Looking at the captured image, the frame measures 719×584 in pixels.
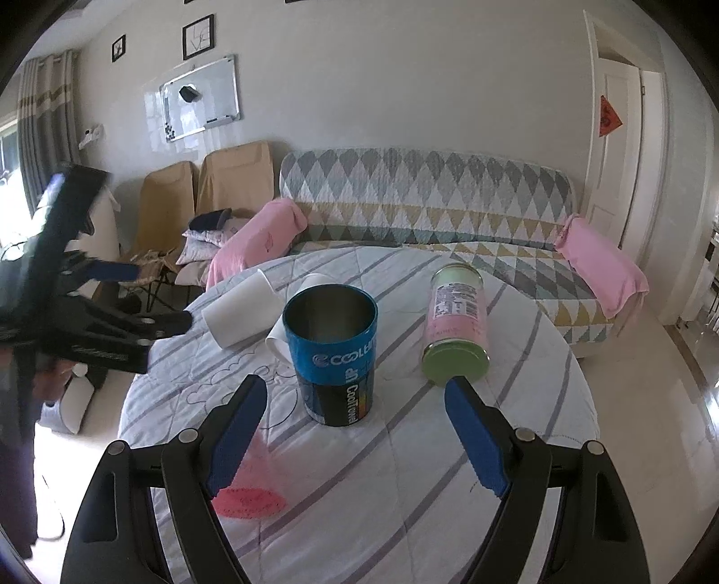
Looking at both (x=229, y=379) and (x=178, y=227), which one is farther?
(x=178, y=227)

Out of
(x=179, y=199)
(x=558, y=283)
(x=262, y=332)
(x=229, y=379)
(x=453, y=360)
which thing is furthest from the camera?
(x=179, y=199)

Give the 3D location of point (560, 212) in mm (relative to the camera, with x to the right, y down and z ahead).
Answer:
(1095, -508, 1107)

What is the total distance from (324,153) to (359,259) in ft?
3.516

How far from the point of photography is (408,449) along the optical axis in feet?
0.677

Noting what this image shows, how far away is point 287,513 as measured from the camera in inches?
6.47

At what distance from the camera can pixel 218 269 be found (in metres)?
0.856

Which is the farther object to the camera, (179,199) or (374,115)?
(179,199)

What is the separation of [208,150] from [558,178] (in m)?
2.033

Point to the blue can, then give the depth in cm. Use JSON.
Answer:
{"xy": [335, 355], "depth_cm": 17.5}

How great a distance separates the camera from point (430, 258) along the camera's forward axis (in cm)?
44.7

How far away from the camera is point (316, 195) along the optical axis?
1255 mm

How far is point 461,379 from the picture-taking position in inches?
4.15

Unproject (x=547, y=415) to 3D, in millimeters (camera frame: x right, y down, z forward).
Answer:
(189, 105, 207)

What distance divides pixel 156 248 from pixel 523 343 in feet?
6.609

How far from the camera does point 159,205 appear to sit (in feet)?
4.644

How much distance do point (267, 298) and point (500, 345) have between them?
10.63 inches

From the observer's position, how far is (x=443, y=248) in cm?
122.3
